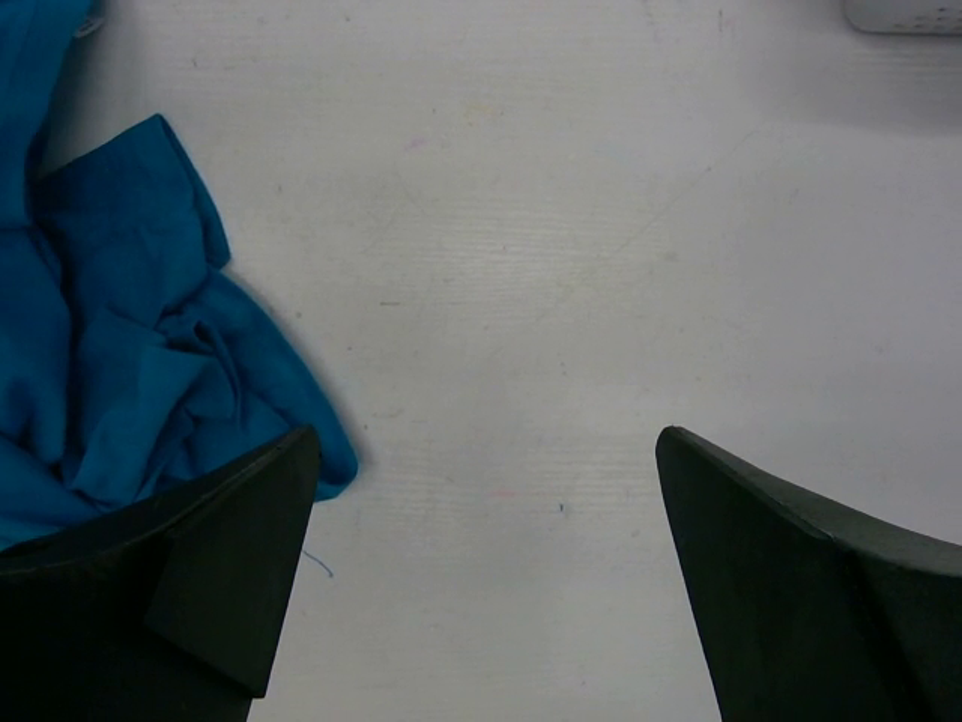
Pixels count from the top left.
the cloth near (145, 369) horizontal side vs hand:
left
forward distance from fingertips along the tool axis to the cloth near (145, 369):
89 millimetres
